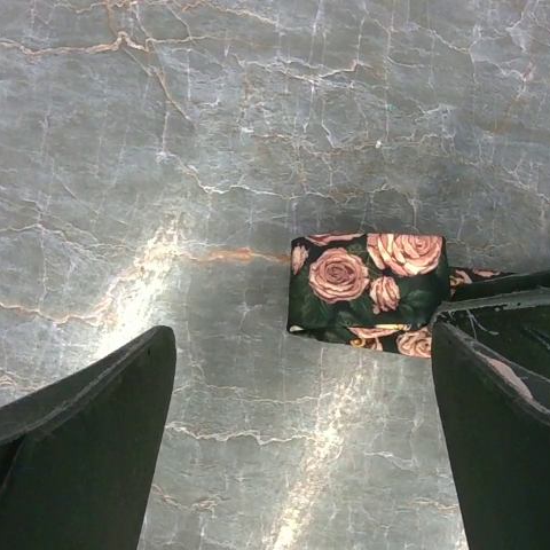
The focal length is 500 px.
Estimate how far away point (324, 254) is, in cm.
20.4
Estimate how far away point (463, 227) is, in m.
0.243
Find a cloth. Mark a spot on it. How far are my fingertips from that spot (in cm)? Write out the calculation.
Where the fingertips would meet: pixel (301, 338), depth ≈ 14.9 cm
Cloth: pixel (372, 280), depth ≈ 20.0 cm
Ahead = object depth - fingertip depth = 20.0 - 14.9 = 5.1 cm
Right of the fingertips ≈ 2.8 cm
Down from the fingertips ≈ -1.7 cm
Straight-line distance = √(ahead² + right² + down²) = √(5.1² + 2.8² + (-1.7)²) = 6.1 cm
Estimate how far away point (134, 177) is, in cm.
22.0
